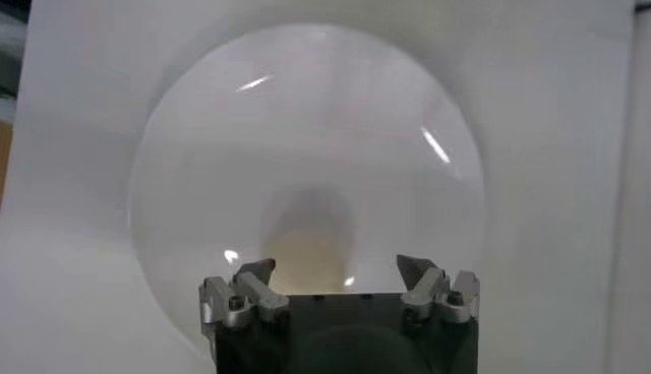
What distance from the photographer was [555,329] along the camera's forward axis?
1.131 feet

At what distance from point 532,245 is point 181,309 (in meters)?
0.350

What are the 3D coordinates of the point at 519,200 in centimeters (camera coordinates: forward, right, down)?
(34.4, 19.7, 0.8)

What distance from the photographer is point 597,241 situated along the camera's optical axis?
35.3cm

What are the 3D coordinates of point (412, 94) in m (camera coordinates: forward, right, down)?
(0.316, 0.080, -0.094)

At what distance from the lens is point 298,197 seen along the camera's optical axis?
1.043 ft

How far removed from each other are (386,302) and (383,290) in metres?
0.165

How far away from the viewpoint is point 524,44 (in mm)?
350

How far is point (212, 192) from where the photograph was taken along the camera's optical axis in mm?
307

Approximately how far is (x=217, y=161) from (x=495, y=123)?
0.280 metres

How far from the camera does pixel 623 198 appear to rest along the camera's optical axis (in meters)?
0.357

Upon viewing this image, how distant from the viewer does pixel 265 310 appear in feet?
0.493

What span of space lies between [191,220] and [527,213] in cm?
33.3

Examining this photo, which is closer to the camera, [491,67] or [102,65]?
[102,65]

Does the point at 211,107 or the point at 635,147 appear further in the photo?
the point at 635,147

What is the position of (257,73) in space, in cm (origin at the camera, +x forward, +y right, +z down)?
(30.2, -6.3, -10.8)

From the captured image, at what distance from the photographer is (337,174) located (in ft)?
1.057

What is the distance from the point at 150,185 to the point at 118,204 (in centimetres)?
4.2

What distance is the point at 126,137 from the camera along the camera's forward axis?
0.305 meters

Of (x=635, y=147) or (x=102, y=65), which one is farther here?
(x=635, y=147)

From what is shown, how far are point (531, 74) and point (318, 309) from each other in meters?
0.341
